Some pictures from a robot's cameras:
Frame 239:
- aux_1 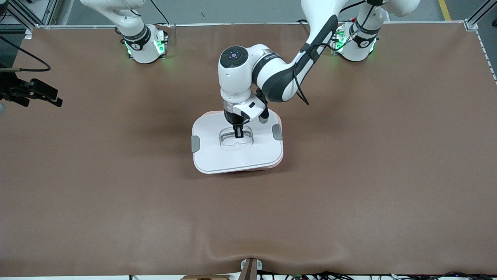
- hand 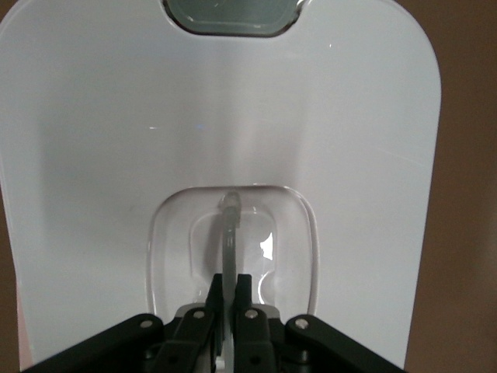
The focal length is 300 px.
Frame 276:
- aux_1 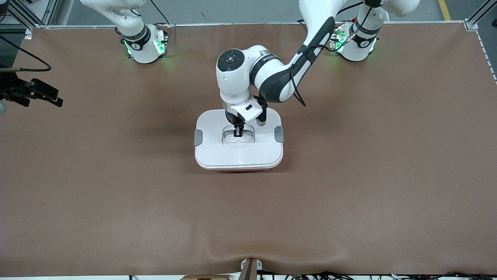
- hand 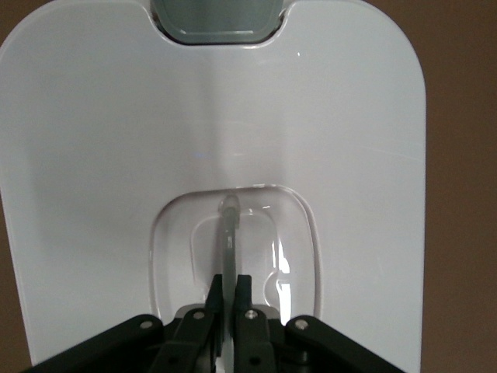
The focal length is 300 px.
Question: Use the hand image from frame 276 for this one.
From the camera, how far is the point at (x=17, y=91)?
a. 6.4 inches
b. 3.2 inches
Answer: a

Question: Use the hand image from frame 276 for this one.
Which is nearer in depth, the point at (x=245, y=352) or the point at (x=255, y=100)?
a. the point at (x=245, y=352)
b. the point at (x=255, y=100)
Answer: a

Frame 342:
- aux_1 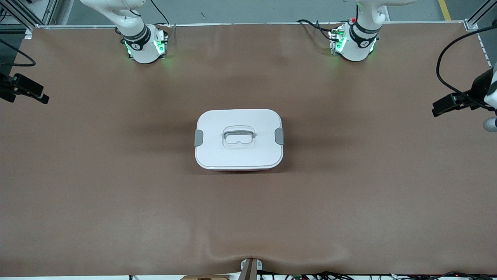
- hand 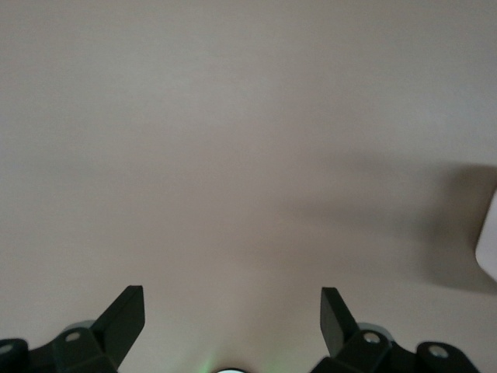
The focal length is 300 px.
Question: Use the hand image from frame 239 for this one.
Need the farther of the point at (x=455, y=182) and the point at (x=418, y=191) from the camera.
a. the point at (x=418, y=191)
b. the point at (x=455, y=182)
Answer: b

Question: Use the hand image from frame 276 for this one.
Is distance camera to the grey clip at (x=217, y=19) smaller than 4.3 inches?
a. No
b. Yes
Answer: a

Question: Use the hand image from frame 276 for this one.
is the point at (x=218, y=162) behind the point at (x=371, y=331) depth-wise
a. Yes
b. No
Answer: b

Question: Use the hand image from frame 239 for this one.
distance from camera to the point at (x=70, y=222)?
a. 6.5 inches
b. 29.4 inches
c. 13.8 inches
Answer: a

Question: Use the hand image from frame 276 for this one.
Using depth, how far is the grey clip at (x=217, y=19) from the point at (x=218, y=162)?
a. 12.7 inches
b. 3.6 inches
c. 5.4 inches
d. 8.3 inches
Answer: b

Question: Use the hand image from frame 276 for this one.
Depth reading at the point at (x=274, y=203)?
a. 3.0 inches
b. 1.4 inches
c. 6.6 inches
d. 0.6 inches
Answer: c

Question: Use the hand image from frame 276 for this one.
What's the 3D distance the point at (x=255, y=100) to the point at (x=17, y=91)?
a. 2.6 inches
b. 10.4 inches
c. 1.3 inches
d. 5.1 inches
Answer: d

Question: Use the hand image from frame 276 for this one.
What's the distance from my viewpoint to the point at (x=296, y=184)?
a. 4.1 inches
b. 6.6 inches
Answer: b

